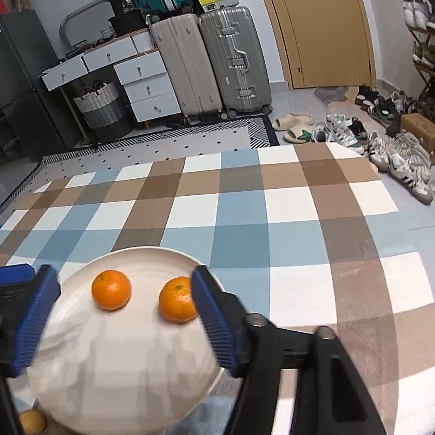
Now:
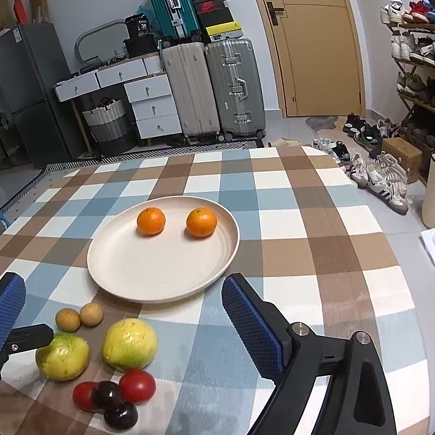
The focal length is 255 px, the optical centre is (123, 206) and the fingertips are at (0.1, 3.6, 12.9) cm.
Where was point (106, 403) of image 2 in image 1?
out of view
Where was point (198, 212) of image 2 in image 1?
[175, 289]
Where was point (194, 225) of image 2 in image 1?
[169, 310]
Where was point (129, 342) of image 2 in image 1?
out of view
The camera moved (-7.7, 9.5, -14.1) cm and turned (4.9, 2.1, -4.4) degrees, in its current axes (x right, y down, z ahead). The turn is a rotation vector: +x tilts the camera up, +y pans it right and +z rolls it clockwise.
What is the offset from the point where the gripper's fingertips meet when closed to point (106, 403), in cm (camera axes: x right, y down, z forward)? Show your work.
Same point in image 1: out of view, so can't triangulate
Depth by eye: about 17.3 cm
Right of the camera: about -1.5 cm
Down from the camera: about 17.1 cm
From the fingertips = (right, down, depth) - fingertips = (-1.5, 17.1, 17.3) - (0.1, 3.6, 12.9) = (-1.6, 13.5, 4.4) cm
Between the fingers? no
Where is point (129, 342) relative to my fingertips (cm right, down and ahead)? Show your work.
Same point in image 1: out of view, so can't triangulate
Depth by eye: about 21.4 cm
Right of the camera: about 0.5 cm
Down from the camera: about 12.7 cm
From the fingertips = (right, down, depth) - fingertips = (0.5, 12.7, 21.4) - (0.1, 3.6, 12.9) = (0.4, 9.1, 8.5) cm
Between the fingers? no
